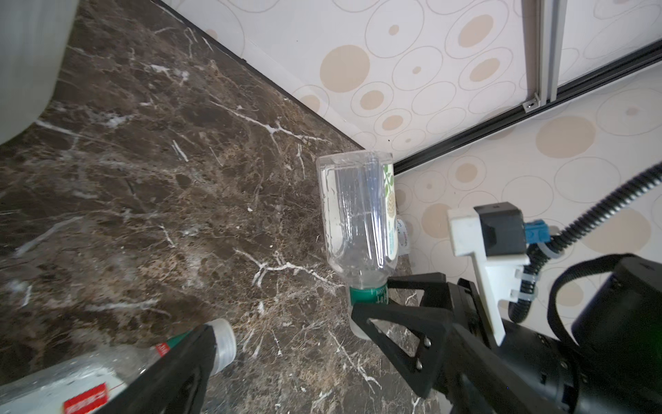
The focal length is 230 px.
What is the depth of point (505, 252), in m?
0.161
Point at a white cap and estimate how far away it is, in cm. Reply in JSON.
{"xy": [226, 341], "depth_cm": 20.6}
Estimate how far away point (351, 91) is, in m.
0.532
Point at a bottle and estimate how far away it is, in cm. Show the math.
Location: (355, 176)
Opposite edges: (353, 151), (369, 302)
Span in the image = √((369 - 353)² + (302 - 151)²) = 152 px
Physical span ≈ 12.2 cm
Depth = focal length · physical span / span in the image = 230 · 12.2 / 152 = 18.5 cm
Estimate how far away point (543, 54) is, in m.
0.449
